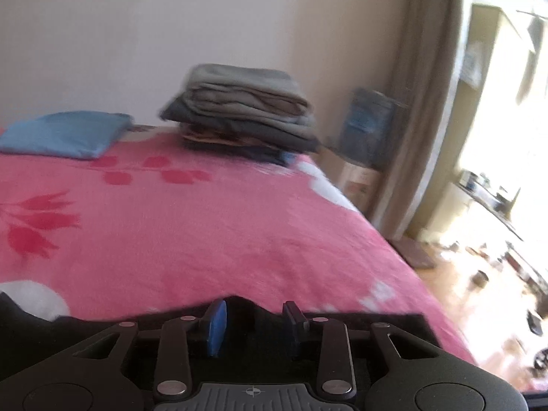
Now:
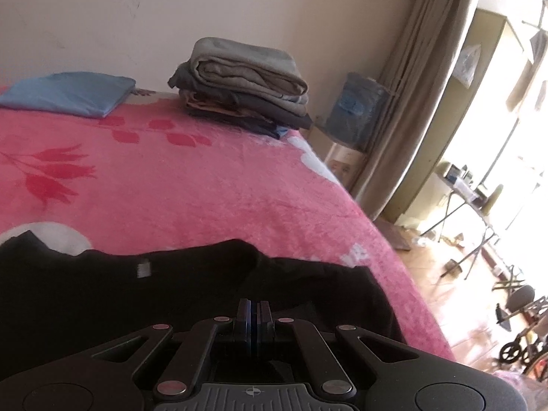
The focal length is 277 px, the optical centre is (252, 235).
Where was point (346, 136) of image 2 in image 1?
[360, 155]
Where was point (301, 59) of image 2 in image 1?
[306, 80]
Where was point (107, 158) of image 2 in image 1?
[95, 203]
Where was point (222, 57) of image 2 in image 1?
[216, 83]
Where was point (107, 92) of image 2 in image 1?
[101, 131]
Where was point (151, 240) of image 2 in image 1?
[135, 300]
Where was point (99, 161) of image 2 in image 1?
[86, 207]
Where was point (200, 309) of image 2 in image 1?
hidden
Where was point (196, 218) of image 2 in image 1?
[189, 269]
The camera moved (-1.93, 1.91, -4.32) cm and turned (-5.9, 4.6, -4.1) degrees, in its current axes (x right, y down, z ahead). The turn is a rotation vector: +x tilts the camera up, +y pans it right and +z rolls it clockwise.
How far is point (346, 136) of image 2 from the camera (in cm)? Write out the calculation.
In image 1: (360, 155)
Lens distortion: too large to triangulate
Estimated depth ≈ 133.8 cm
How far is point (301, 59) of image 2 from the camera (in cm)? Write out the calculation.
In image 1: (306, 80)
Lens distortion: too large to triangulate
Estimated depth ≈ 121.5 cm
